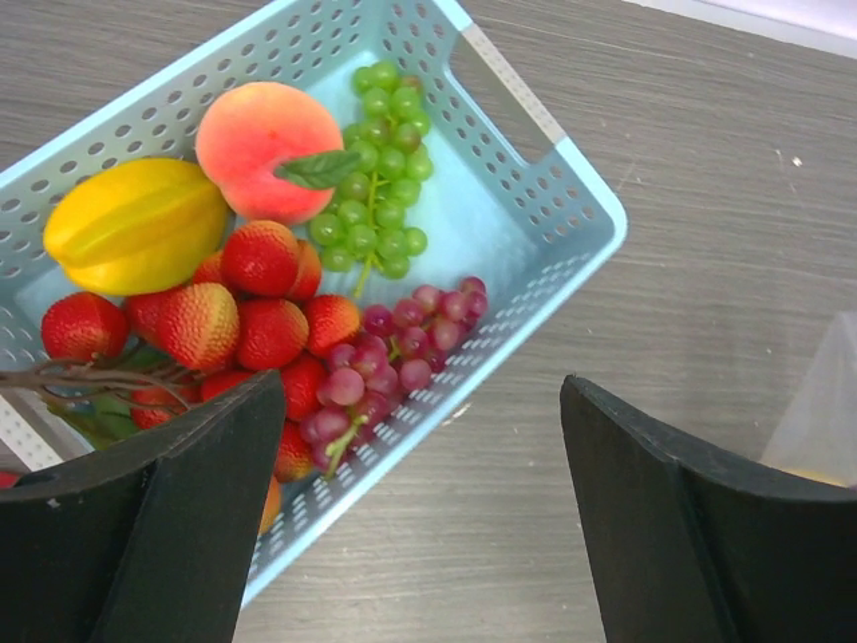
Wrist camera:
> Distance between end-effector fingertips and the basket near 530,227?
0.229 metres.
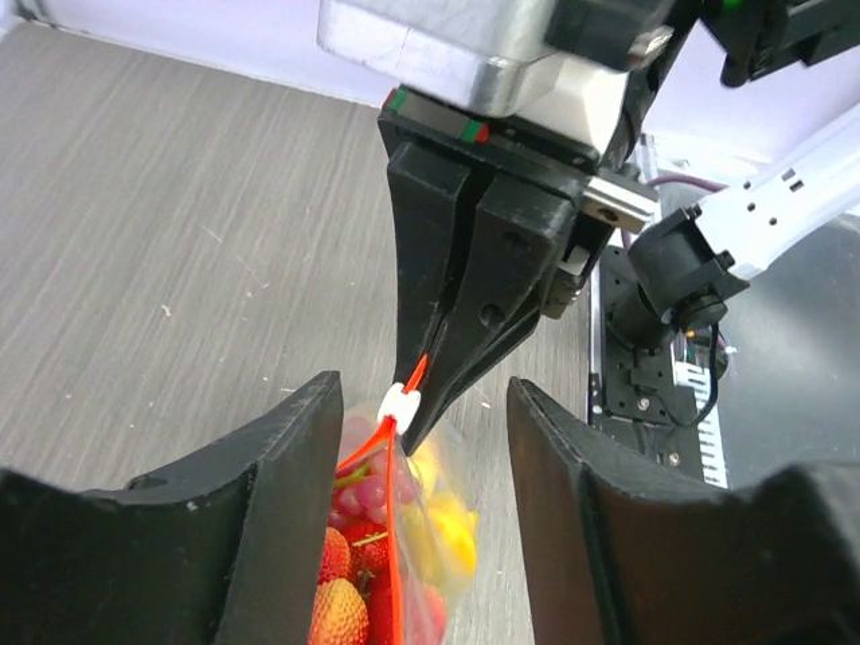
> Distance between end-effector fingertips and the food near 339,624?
0.137 metres.
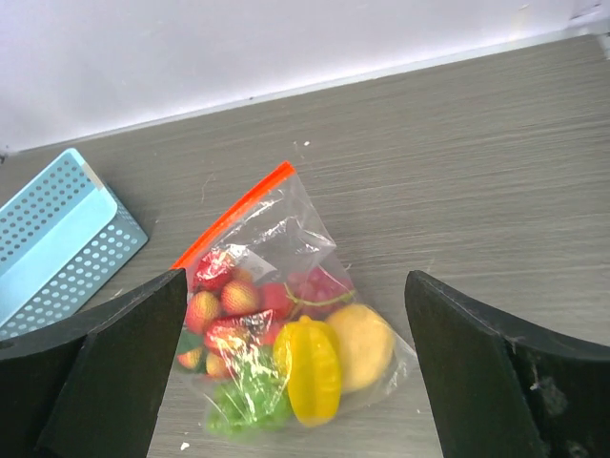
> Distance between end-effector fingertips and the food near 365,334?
0.208 metres.
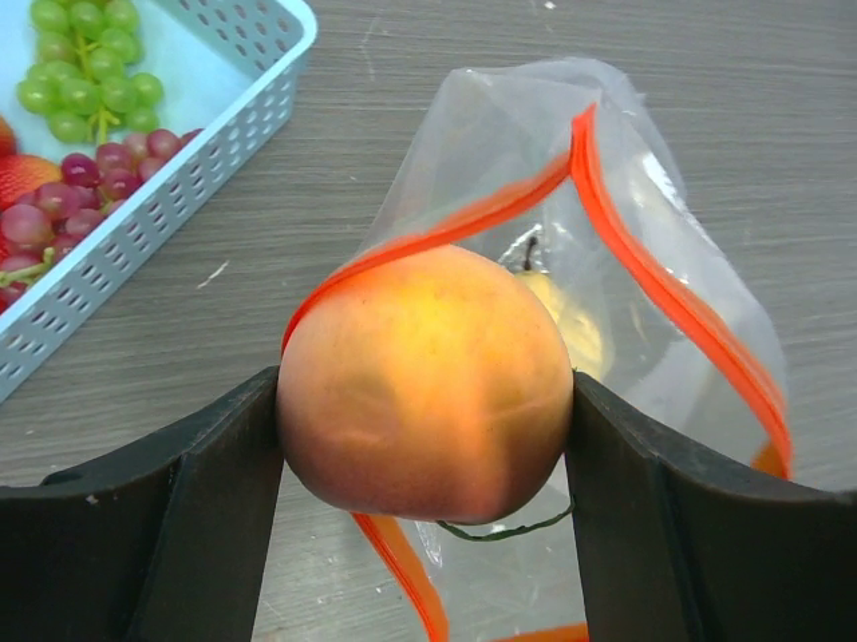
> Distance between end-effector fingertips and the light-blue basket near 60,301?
0.202 metres.
